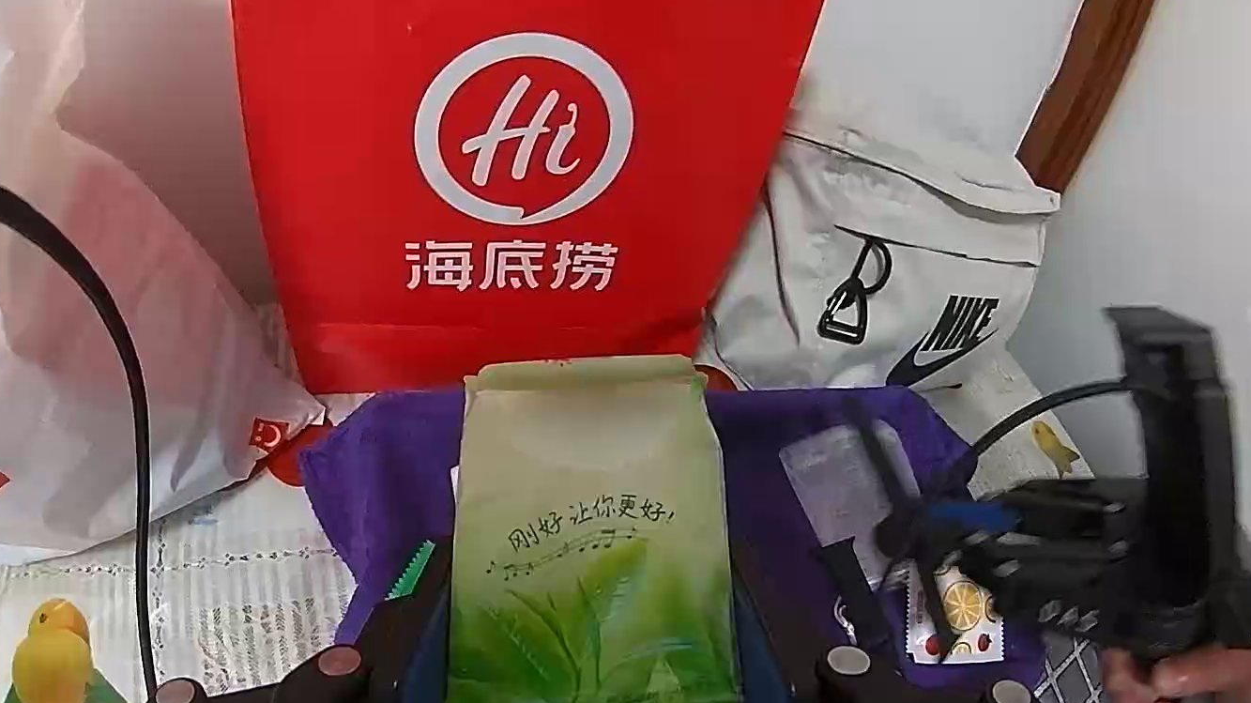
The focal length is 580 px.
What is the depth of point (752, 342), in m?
0.345
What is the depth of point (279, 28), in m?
0.148
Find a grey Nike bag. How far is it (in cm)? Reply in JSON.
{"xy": [903, 278], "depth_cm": 30.7}
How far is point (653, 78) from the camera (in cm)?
19.6
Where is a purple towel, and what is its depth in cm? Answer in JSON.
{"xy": [396, 484], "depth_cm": 24.5}
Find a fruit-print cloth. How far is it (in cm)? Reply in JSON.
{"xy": [133, 644], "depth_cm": 18.7}
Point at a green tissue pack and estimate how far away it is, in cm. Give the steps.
Pixel: (593, 550)
Opposite edges: (453, 557), (727, 542)
Apparent size = √((727 − 453)² + (557 − 542)²) = 274 px
Physical size ≈ 5.1 cm
Depth = focal length × physical size / apparent size = 580 × 5.1 / 274 = 10.8 cm
